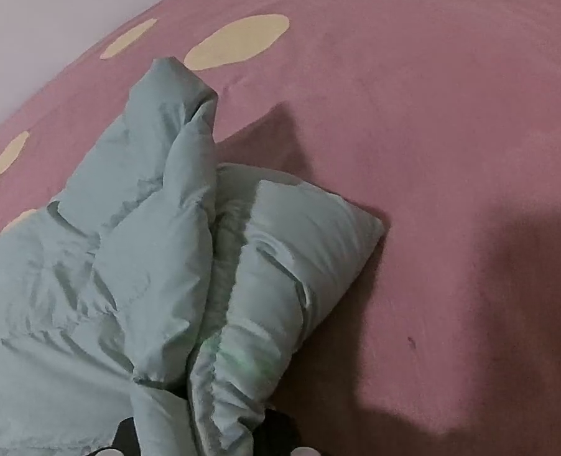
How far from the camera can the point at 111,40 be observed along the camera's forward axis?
581mm

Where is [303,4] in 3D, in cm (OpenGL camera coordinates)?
(3.2, 22.1, -32.9)

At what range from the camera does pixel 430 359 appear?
0.11m

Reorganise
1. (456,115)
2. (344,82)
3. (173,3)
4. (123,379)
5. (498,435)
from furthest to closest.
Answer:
(173,3) → (344,82) → (456,115) → (123,379) → (498,435)

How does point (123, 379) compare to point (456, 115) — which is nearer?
point (123, 379)

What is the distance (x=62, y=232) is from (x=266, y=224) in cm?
13.2

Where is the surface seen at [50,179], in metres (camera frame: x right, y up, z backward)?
(-0.224, 0.056, -0.326)

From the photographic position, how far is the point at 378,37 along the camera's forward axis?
0.24m

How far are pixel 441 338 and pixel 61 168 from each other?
1.168ft

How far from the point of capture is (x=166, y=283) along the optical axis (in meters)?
0.11

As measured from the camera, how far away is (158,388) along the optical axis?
0.09 m

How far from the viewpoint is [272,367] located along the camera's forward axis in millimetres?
99

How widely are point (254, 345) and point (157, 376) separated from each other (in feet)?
0.09

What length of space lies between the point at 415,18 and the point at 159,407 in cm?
29.4

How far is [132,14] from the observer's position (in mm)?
619

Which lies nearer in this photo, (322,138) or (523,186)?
(523,186)

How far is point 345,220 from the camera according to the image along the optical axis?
0.13 m

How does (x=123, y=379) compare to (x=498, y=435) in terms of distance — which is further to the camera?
(x=123, y=379)

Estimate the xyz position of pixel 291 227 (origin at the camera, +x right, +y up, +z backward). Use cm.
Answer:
(0.4, 0.0, -12.5)

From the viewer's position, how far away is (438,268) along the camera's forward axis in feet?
0.42

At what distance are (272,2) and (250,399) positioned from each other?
0.40m

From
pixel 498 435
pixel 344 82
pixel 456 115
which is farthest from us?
pixel 344 82

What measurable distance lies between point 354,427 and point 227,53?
311mm
